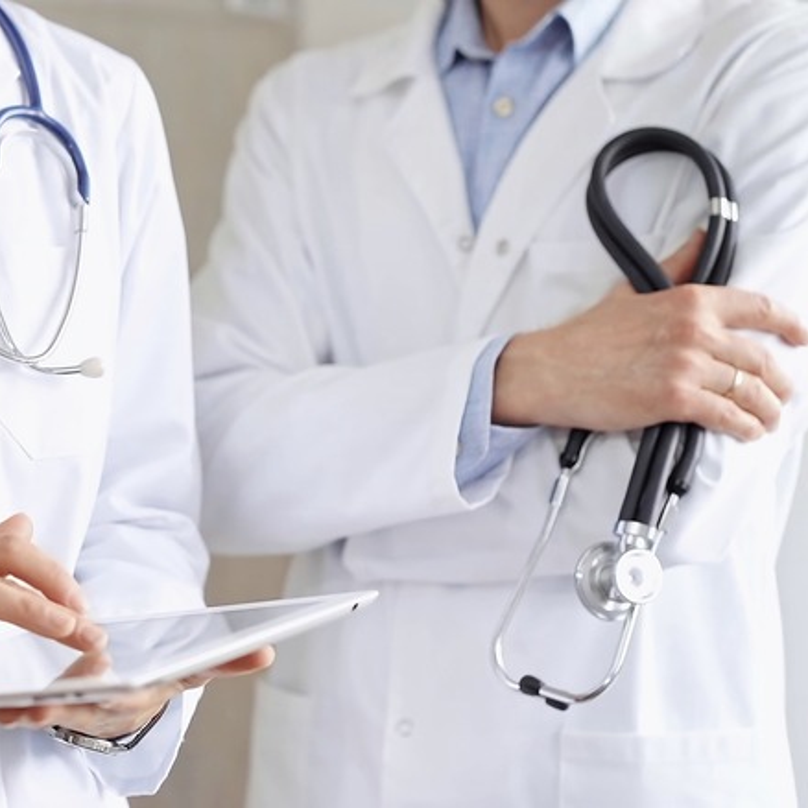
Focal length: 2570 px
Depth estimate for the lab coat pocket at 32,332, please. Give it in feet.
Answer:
4.6 feet
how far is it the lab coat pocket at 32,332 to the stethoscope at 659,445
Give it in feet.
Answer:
1.2 feet
